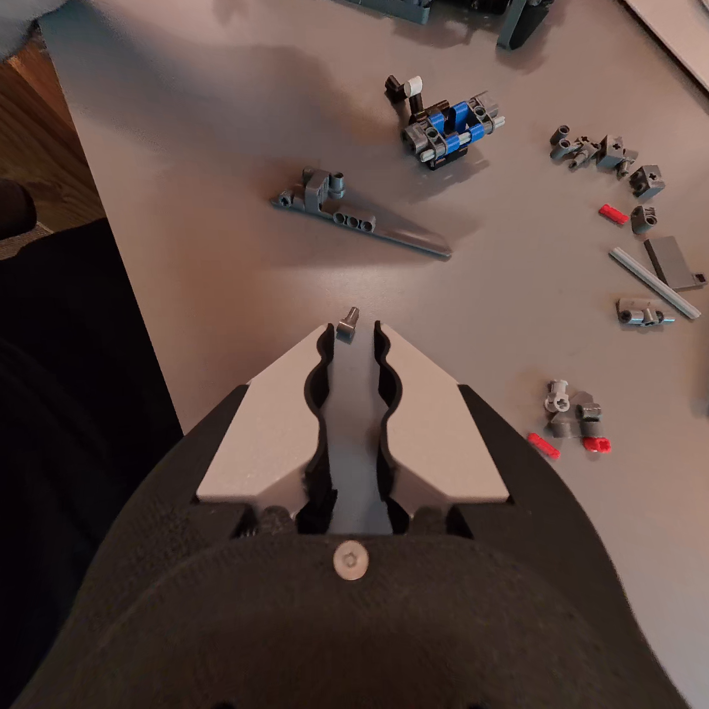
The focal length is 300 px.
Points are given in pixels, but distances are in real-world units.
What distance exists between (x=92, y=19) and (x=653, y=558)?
0.453 meters

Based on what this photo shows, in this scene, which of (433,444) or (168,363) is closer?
(433,444)

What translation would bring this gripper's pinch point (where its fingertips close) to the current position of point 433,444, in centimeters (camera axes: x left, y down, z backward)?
(-1.9, 3.7, 7.8)

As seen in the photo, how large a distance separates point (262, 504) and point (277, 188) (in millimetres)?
175

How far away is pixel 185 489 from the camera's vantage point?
64mm

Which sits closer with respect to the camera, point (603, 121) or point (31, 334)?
point (603, 121)

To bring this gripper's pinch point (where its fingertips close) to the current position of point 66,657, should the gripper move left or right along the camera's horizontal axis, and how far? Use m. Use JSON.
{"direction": "left", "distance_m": 0.041}

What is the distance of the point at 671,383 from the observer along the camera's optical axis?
0.511ft

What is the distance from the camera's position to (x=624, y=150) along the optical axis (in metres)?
0.181

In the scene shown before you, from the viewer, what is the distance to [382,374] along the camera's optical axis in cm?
10.7

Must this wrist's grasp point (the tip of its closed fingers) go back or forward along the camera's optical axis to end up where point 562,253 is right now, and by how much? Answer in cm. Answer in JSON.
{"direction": "forward", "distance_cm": 1.9}

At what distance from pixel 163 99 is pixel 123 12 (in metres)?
0.083

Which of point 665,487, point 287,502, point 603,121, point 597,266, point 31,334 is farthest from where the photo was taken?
point 31,334

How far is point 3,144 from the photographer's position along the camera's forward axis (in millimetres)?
449

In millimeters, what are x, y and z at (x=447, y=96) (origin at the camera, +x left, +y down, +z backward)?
(-61, -169, -195)

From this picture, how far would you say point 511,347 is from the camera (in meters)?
0.158

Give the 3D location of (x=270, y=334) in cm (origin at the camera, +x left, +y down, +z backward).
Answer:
(4.4, -1.1, -15.6)

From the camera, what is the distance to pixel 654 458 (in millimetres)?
147

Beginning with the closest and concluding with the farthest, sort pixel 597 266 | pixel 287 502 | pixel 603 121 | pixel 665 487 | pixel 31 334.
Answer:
pixel 287 502
pixel 665 487
pixel 597 266
pixel 603 121
pixel 31 334

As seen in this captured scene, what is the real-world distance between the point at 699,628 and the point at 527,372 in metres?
0.129

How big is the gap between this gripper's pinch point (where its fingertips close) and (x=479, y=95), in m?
0.149

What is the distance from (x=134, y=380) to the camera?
254 millimetres

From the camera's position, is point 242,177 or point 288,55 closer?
point 242,177

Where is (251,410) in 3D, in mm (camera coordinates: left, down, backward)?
(29, 16, -83)

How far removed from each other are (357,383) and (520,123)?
199 mm

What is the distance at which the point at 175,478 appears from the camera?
0.216ft

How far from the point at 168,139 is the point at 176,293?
10.2 cm
